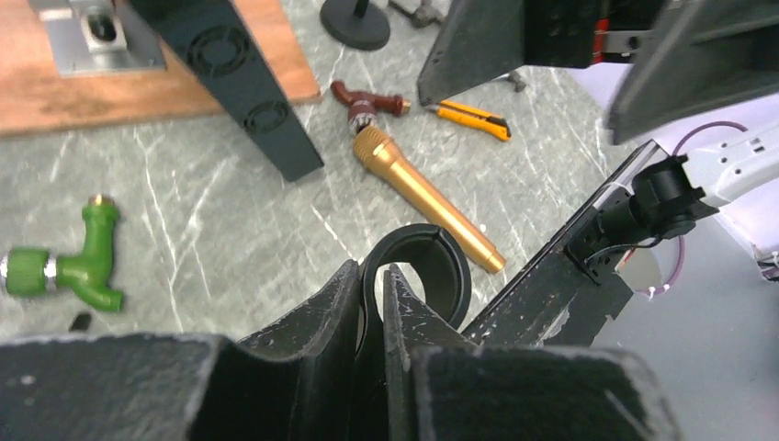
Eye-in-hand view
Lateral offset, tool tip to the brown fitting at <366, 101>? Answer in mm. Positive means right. -26
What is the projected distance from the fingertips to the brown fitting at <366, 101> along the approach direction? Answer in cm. 36.1
